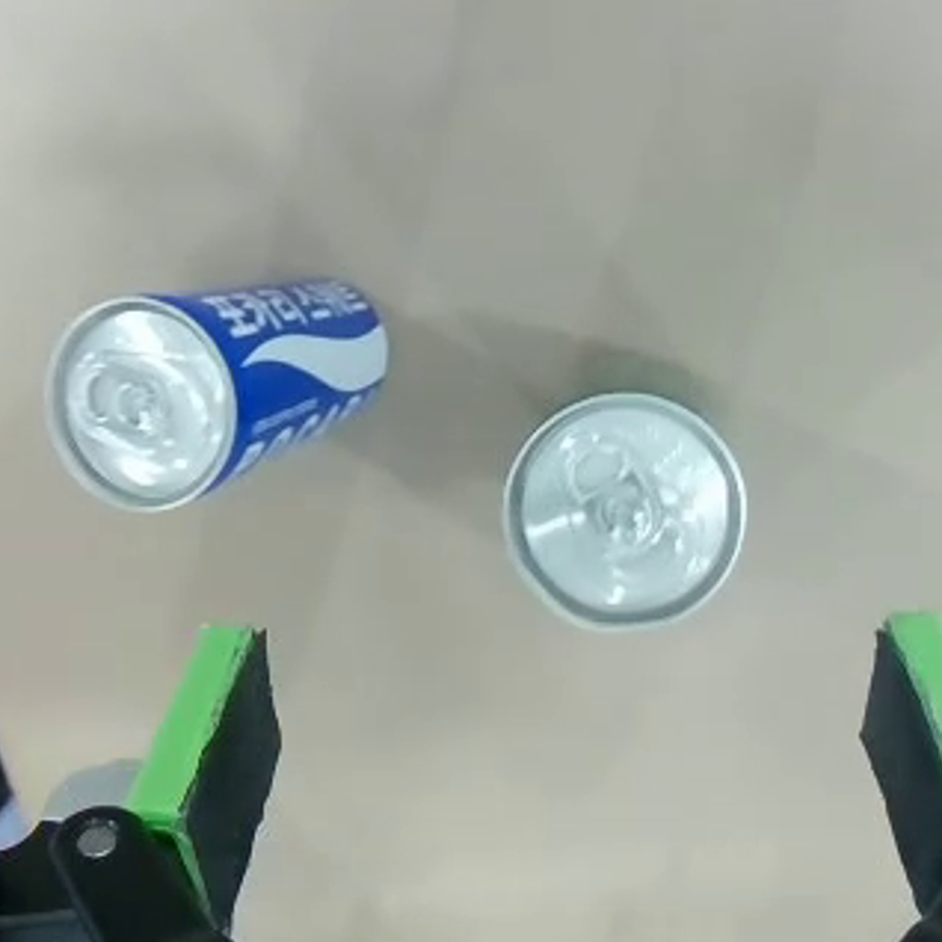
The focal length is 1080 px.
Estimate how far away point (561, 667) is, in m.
0.367
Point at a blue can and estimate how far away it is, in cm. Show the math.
Location: (176, 392)
Opposite edges: (210, 295), (228, 477)
Size in the image = √((228 - 210)² + (477 - 295)²) = 183 px
Actual size ≈ 4.5 cm
Distance = focal length × actual size / size in the image = 1080 × 4.5 / 183 = 26.6 cm
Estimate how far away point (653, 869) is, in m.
0.367
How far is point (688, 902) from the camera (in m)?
0.366
